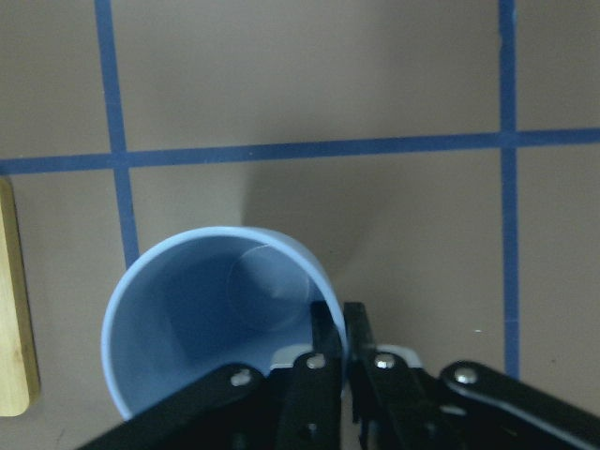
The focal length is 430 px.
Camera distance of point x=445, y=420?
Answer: 0.09 meters
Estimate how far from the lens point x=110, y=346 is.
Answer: 0.15 meters
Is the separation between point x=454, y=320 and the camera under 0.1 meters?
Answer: No
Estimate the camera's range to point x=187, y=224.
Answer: 0.26 meters
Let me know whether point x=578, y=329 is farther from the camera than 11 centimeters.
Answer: Yes
